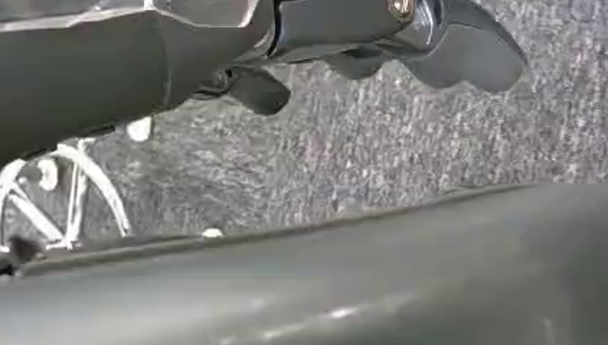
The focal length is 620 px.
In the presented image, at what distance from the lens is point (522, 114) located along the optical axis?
644mm

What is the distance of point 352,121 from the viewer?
762 mm

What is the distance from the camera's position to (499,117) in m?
0.659

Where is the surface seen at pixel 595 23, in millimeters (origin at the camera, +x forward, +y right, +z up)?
(601, 290, 148)

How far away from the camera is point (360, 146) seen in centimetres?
75.6

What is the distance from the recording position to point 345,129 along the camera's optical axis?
2.518 feet

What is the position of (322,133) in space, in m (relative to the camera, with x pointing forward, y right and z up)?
(0.788, 0.025, 0.048)

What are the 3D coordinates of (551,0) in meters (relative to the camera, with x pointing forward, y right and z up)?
(0.626, 0.253, 0.175)

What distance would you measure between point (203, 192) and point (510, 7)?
1.592 feet

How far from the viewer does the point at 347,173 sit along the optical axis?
76.8 centimetres

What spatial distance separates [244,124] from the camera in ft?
2.807

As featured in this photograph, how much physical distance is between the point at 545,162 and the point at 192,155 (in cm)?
49.8

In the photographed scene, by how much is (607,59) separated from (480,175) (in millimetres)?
173

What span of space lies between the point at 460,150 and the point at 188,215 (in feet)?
1.405

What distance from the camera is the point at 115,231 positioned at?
3.126 feet

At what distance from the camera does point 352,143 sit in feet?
2.503
